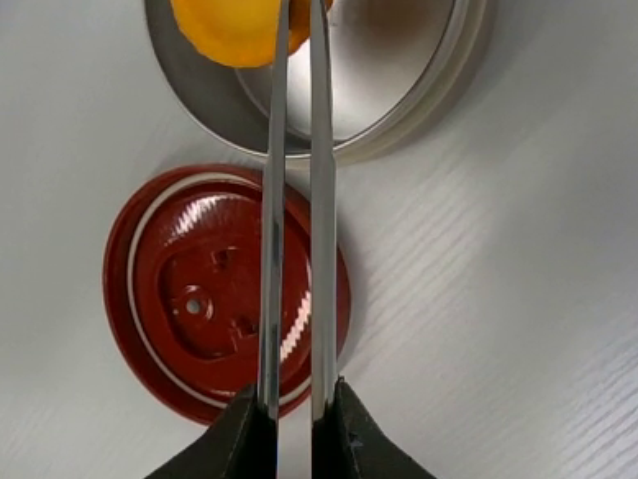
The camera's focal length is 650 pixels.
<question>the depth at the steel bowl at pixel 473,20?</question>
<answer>The steel bowl at pixel 473,20 sits about 8.9 in away.</answer>
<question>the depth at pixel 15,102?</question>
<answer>Pixel 15,102 sits about 12.9 in away.</answer>
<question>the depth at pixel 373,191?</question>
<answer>Pixel 373,191 sits about 10.2 in away.</answer>
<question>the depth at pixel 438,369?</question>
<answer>Pixel 438,369 sits about 10.2 in away.</answer>
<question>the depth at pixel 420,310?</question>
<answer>Pixel 420,310 sits about 10.2 in away.</answer>
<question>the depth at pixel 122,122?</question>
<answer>Pixel 122,122 sits about 12.0 in away.</answer>
